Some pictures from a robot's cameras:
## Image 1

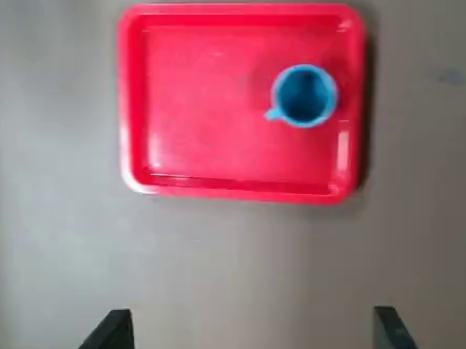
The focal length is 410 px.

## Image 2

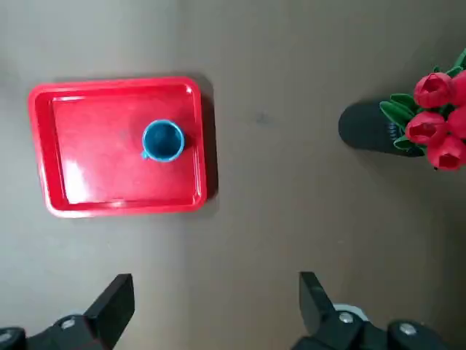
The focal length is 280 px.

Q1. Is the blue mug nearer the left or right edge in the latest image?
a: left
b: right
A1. a

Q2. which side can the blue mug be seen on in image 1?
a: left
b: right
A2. b

